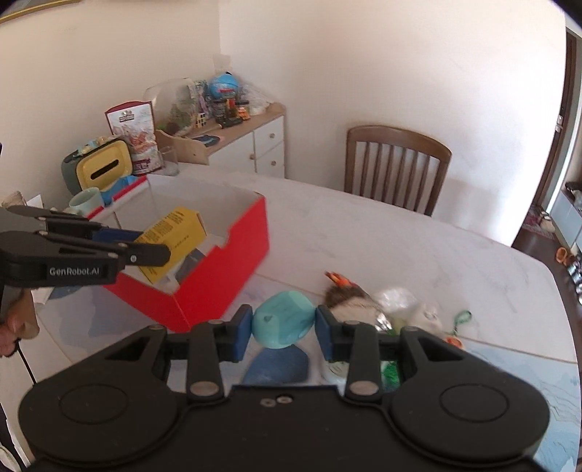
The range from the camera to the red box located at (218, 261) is 322 millimetres.
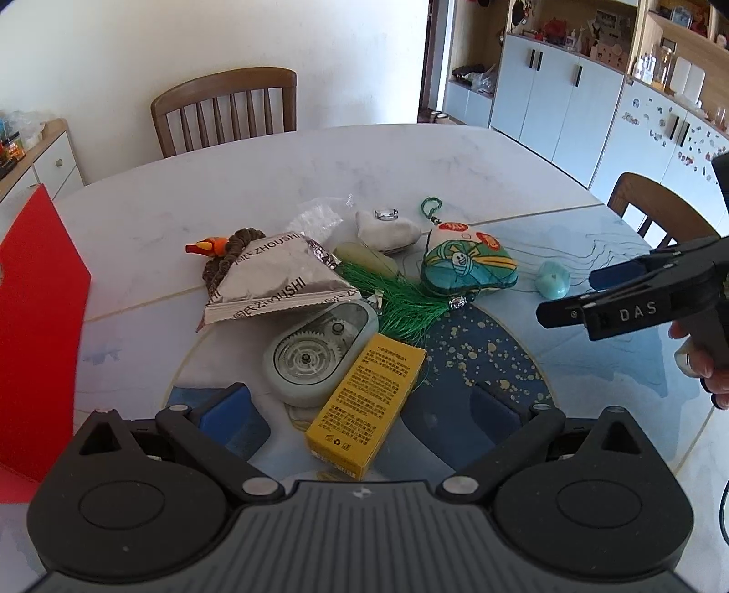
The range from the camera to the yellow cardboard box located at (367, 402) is 158 millimetres.
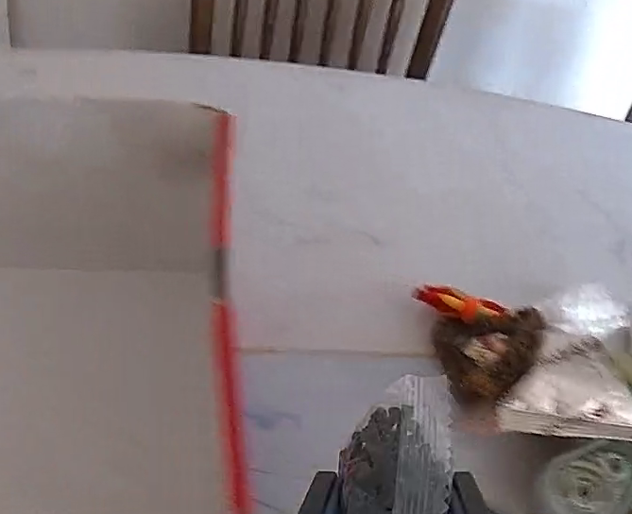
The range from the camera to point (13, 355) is 339 millimetres.
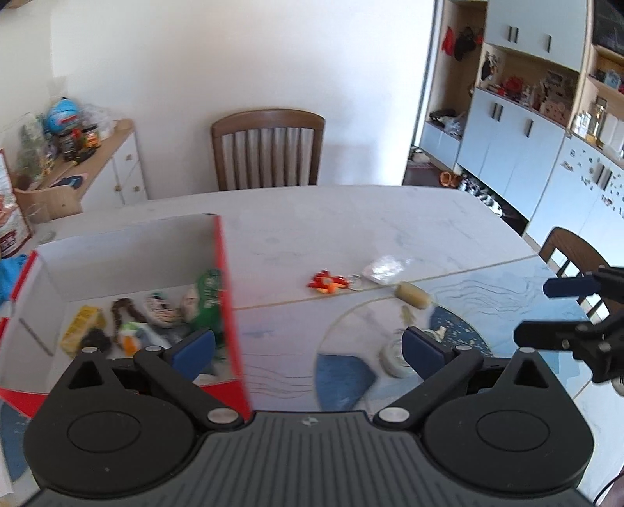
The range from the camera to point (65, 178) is 581 millimetres.
